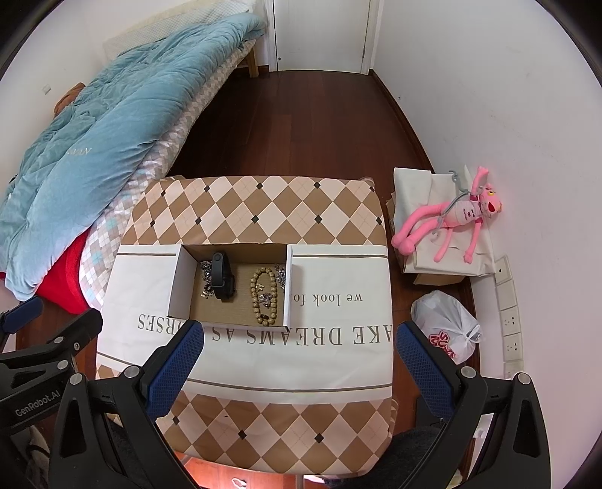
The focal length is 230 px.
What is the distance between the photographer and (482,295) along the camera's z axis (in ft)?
2.163

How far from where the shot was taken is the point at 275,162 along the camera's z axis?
1.106m

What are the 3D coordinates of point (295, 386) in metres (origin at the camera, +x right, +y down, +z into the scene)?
(-0.005, 0.199, 0.315)

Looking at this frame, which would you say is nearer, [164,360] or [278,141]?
[164,360]

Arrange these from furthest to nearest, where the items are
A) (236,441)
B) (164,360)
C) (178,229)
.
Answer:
(178,229) → (236,441) → (164,360)

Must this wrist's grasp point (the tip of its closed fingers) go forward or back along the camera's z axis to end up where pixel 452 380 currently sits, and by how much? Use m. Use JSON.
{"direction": "back", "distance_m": 0.071}

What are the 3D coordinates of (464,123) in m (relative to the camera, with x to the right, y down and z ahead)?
(0.684, -0.545, 0.659)

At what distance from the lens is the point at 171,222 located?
439mm

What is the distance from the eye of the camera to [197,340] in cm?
9.8

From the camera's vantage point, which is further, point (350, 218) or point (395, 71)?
point (395, 71)

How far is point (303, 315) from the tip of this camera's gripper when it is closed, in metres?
0.240

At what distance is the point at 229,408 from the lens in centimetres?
29.7

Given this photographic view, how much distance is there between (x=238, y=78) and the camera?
5.294ft

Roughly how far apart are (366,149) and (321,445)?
4.265 ft

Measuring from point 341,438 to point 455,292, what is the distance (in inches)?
29.96

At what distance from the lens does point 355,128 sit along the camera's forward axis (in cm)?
124.1

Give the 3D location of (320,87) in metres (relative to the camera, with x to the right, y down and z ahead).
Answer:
(0.171, -1.327, 1.478)

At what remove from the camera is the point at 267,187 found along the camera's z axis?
0.468 m

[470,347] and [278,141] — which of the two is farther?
[278,141]

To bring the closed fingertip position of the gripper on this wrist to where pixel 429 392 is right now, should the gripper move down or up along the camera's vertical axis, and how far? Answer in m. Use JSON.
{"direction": "down", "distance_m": 0.017}

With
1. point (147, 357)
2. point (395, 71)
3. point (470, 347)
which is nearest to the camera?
point (147, 357)

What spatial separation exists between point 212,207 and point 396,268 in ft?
2.337

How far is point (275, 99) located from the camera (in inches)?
54.76

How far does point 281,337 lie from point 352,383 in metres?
0.135

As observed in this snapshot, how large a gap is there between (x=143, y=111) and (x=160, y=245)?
39.9 centimetres

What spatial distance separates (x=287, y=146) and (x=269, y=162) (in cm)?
15.4

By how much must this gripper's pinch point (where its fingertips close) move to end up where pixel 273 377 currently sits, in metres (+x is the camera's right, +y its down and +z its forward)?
(-0.040, 0.151, 0.191)
